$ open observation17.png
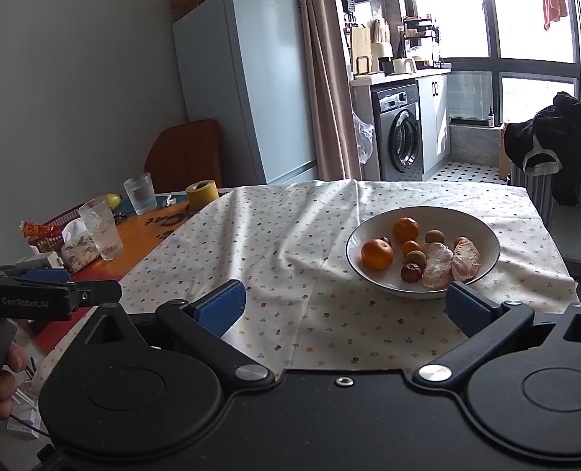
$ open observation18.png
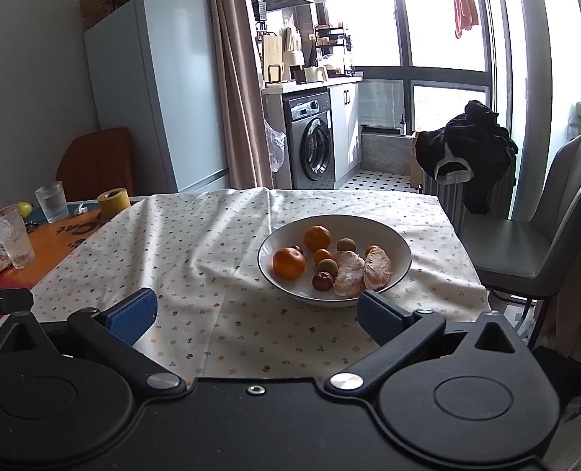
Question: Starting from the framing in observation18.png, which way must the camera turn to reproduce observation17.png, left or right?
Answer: left

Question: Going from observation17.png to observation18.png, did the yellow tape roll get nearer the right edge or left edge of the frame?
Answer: left edge

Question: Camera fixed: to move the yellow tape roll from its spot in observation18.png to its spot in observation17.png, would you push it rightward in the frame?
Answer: yes

